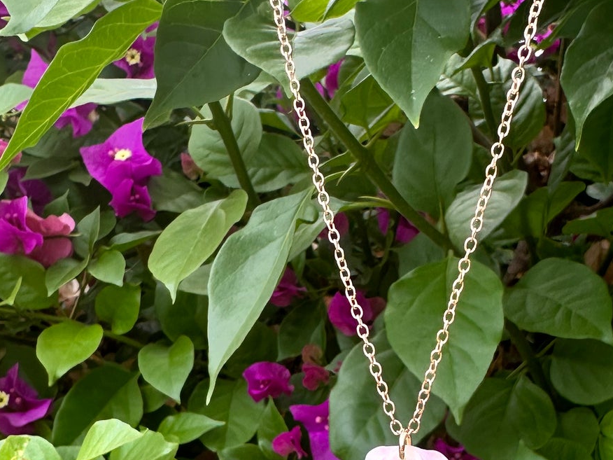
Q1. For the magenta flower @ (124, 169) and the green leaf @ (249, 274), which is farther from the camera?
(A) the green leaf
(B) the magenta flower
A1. B

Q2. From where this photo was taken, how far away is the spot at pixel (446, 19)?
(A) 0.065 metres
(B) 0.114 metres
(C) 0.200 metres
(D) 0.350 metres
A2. D

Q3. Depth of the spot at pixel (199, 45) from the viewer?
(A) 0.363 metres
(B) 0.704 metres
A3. A

